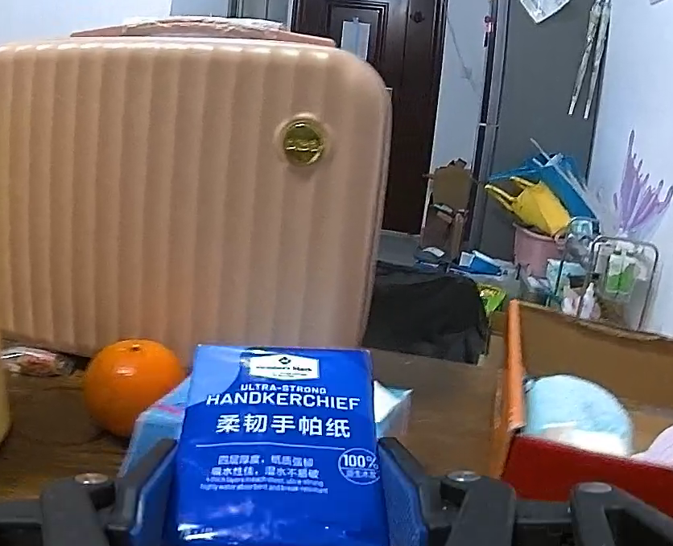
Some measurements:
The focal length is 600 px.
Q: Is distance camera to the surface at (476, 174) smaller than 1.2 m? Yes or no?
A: No.
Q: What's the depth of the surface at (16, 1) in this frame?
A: 2.40 m.
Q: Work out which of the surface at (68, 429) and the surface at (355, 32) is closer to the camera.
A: The surface at (68, 429).
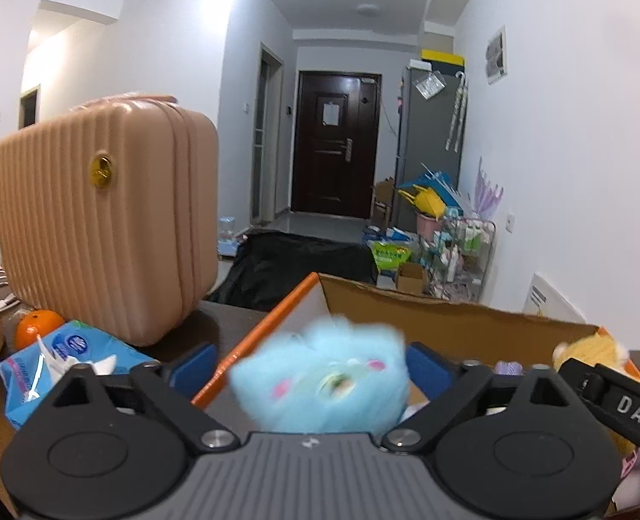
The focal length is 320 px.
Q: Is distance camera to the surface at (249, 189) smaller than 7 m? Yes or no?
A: Yes.
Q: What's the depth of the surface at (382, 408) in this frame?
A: 0.11 m.
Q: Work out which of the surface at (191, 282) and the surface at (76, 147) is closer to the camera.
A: The surface at (76, 147).
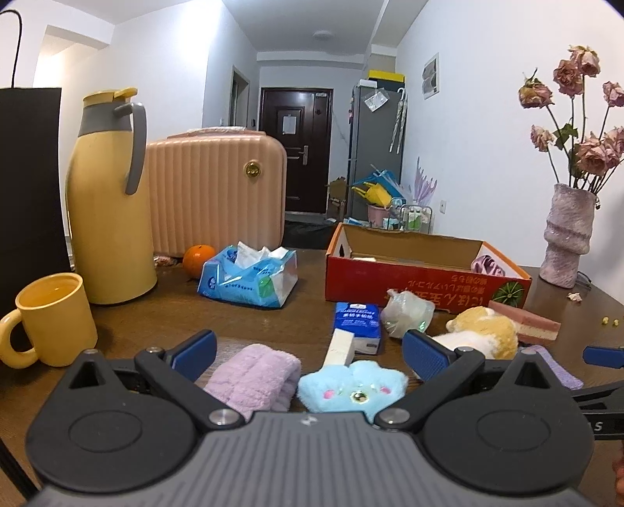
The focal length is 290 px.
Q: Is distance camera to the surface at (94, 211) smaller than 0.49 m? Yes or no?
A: Yes.
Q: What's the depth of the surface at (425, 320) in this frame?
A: 0.31 m.
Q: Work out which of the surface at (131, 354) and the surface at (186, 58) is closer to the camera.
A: The surface at (131, 354).
